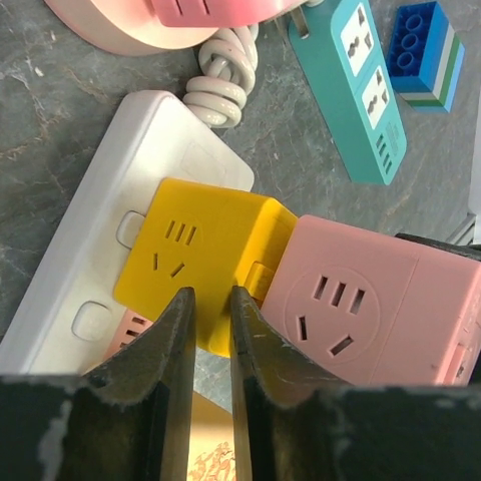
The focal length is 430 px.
[request] Putting the yellow cube adapter at 199,252 and the long white power strip at 84,270 in a lunchbox without changing their sideways order in the image, on which side does the long white power strip at 84,270 end up: left or right?
[reply] left
[request] Suppose the image is rotated so its left edge becomes the top edge. Would the long white power strip at 84,270 be above or below the yellow cube adapter at 199,252?
[reply] above
